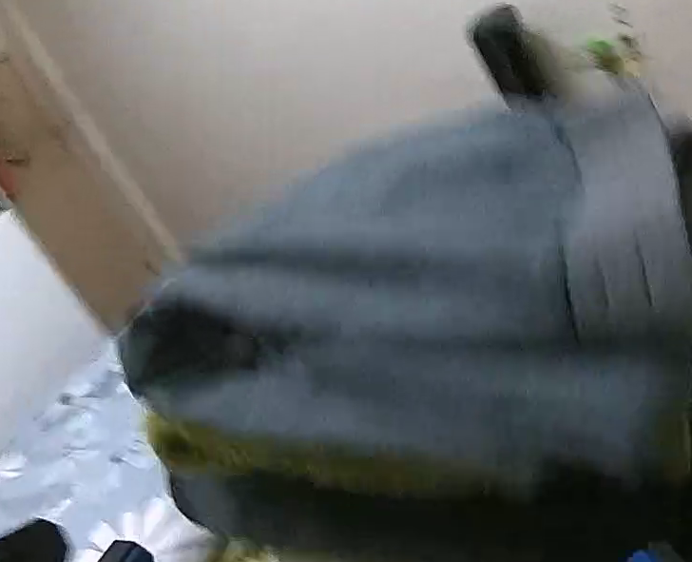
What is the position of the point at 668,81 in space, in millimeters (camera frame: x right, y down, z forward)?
(763, -520, 1209)

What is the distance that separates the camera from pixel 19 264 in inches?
61.18

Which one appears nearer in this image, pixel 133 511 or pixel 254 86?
pixel 133 511

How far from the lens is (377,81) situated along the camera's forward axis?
5.594 ft

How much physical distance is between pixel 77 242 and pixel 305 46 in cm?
142.2

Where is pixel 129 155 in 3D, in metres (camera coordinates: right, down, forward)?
(-1.030, -0.626, 2.622)

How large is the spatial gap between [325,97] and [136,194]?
1.274 m

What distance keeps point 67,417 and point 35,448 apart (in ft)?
0.358

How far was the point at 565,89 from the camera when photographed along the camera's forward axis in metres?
1.390

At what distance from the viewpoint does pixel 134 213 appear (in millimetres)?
2692

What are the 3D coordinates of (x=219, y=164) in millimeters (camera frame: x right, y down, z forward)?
(-520, -486, 2334)

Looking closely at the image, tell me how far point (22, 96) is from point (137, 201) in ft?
2.639

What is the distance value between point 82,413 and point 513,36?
4.310 ft

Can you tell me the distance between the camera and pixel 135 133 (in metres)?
2.485

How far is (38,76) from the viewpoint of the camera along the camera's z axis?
2407 millimetres

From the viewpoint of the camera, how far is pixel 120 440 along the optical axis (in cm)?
85.8

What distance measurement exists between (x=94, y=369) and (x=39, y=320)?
17.87 inches

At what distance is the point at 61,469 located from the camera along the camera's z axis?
3.097ft

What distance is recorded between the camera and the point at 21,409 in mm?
1494
